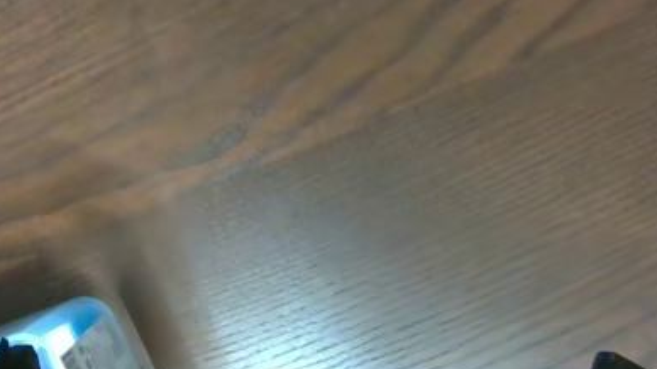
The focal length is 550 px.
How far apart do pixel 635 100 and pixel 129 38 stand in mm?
262

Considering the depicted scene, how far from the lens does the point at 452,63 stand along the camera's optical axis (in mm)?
282

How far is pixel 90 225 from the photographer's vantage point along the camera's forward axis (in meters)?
0.307

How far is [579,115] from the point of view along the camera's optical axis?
0.923 feet

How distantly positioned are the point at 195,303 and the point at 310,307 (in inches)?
2.59

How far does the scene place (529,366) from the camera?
30.2 cm

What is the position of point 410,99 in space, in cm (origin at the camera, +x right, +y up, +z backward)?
(4.2, 4.4, -28.5)

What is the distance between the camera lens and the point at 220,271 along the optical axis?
30.6 cm

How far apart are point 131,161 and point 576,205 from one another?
0.239 metres

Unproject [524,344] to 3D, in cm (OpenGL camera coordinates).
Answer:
(10.6, -8.7, -30.1)

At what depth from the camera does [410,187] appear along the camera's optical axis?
0.958 ft

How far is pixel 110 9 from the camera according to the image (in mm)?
288

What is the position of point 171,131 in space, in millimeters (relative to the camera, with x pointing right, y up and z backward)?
(-85, 29, -296)

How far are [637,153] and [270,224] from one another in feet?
0.634

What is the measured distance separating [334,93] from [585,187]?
13.8 centimetres

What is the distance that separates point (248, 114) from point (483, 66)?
12.3cm

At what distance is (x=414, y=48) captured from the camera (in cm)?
28.1

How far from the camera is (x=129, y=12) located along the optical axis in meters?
0.288
